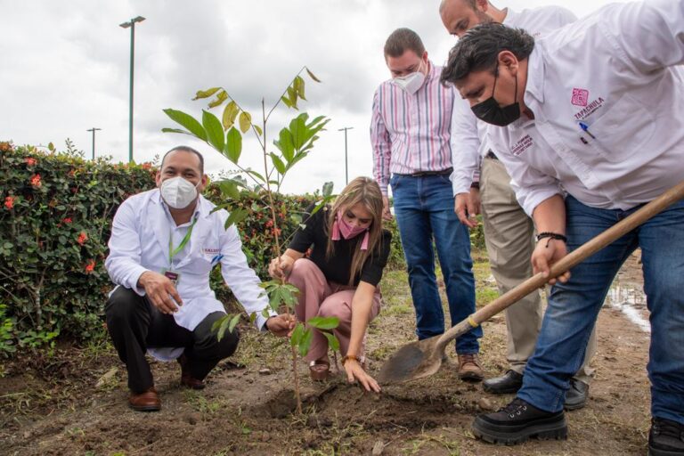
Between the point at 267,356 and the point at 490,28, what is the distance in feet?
8.53

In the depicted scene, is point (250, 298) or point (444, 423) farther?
point (250, 298)

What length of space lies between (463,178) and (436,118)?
0.50m

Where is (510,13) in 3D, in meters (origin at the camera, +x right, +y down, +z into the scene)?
(0.87, -1.10, 2.56)

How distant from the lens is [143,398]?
2490 millimetres

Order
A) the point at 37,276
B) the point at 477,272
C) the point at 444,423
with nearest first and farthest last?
1. the point at 444,423
2. the point at 37,276
3. the point at 477,272

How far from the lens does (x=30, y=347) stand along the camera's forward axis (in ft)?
10.2

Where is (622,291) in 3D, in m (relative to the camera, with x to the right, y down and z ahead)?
(3.84, 0.87, 6.82)

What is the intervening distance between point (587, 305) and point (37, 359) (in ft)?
10.0

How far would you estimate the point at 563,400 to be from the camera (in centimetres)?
204

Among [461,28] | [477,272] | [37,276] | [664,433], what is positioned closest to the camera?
[664,433]

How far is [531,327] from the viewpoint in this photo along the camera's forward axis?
8.75ft

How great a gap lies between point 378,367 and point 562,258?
1.64 meters

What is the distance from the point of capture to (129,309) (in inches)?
98.4

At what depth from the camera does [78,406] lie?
8.49 feet

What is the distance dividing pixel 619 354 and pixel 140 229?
3.35 meters

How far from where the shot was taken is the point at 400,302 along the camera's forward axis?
19.5 feet

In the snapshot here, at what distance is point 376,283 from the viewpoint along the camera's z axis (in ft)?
9.24

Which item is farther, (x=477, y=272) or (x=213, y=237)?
(x=477, y=272)

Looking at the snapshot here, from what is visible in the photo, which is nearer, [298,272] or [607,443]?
[607,443]

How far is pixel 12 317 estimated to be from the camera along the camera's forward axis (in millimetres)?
3053

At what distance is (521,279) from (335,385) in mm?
1152

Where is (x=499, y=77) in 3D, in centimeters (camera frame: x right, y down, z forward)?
(58, -55, 184)
